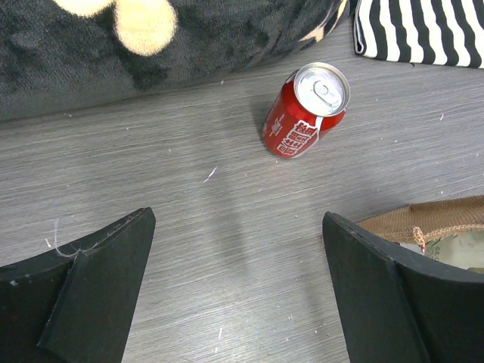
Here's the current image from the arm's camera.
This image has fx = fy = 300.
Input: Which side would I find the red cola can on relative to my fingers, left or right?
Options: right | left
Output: right
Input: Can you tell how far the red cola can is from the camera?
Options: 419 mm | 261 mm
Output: 261 mm
